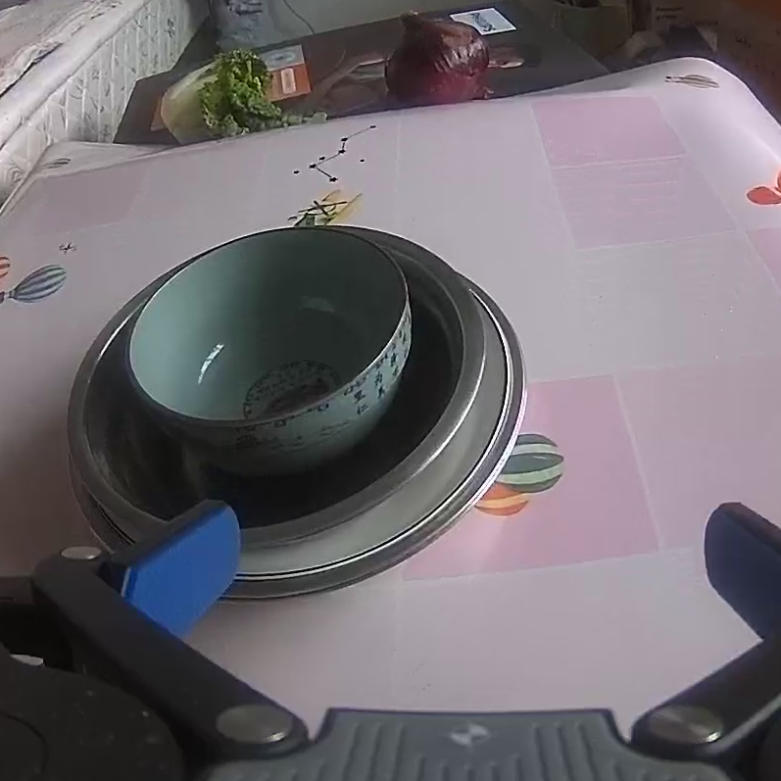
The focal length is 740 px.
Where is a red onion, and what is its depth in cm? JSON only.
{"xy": [440, 60], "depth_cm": 63.0}
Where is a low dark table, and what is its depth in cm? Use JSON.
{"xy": [362, 65], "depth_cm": 80.6}
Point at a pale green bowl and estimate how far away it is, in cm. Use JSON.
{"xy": [273, 354], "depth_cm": 32.1}
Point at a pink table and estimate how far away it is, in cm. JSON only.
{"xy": [705, 290], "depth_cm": 37.2}
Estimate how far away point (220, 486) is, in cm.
26.9
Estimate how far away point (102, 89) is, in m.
0.988
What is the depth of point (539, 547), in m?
0.270
